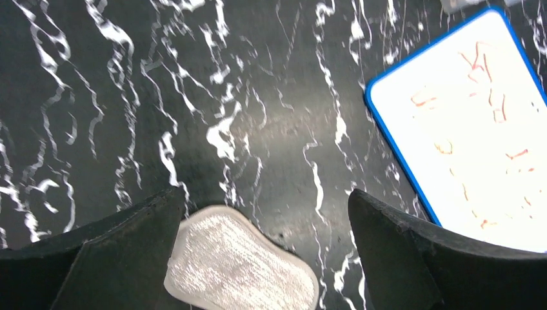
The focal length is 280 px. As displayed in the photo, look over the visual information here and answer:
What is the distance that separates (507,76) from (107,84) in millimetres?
446

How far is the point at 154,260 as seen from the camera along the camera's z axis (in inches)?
4.45

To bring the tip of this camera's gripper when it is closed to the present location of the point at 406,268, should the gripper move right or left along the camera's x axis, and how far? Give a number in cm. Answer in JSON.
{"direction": "right", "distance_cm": 4.5}

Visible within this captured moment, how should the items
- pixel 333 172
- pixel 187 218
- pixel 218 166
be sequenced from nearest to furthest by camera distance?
pixel 187 218 → pixel 218 166 → pixel 333 172

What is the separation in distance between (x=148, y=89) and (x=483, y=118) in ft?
1.23

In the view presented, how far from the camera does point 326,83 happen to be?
294 mm

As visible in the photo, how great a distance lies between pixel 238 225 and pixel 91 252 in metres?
0.20

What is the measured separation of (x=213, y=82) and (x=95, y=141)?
0.12m

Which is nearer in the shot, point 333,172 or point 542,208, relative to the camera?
point 333,172

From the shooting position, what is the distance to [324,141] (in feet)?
0.96

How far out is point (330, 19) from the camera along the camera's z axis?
0.969 ft

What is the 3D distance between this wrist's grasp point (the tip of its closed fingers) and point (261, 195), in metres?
0.13

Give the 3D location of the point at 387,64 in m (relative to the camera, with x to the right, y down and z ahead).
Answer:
(0.132, -0.103, 0.307)

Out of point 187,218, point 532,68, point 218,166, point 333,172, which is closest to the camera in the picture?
point 187,218

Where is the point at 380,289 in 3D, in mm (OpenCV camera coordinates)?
(43, 50, 106)

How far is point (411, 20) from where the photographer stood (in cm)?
31.3

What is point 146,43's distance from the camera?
0.861 feet

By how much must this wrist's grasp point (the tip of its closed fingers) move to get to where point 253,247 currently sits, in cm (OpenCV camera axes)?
(-1.2, 6.8, 11.7)

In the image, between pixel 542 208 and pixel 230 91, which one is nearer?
pixel 230 91

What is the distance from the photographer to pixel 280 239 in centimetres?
28.6

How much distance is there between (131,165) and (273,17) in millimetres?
204

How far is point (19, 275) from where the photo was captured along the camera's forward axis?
2.04 inches

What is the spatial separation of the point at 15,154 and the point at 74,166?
0.160 ft

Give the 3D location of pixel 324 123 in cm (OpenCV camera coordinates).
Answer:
(5.9, -3.6, 29.4)

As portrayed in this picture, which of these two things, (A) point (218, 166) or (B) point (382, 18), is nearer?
(A) point (218, 166)

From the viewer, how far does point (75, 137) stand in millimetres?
251

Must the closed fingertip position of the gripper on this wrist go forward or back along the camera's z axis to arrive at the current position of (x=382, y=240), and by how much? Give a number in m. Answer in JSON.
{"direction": "back", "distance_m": 0.045}
